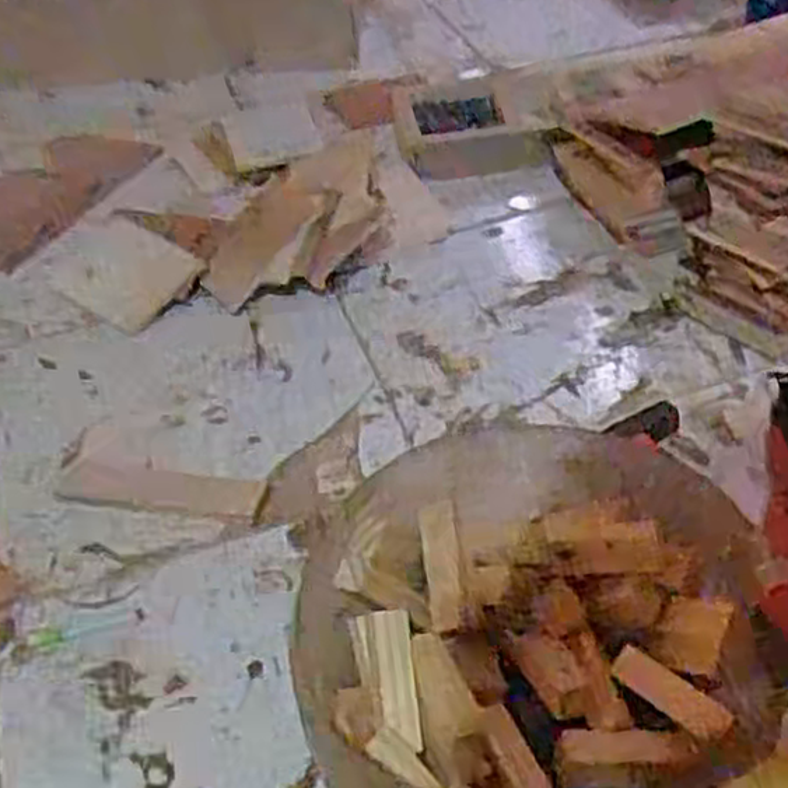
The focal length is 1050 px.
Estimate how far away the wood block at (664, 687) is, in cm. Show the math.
Edge pixels: (615, 657), (725, 732)
Physical size ≈ 7.2 cm
Apparent size = √((725 - 615)² + (732 - 657)²) = 133 px
Distance = focal length × physical size / apparent size = 1050 × 7.2 / 133 = 56.8 cm
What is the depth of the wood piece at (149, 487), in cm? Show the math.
Edge pixels: (59, 476), (262, 504)
Physical size ≈ 14.9 cm
Apparent size = √((262 - 59)² + (504 - 476)²) = 205 px
Distance = focal length × physical size / apparent size = 1050 × 14.9 / 205 = 76.3 cm
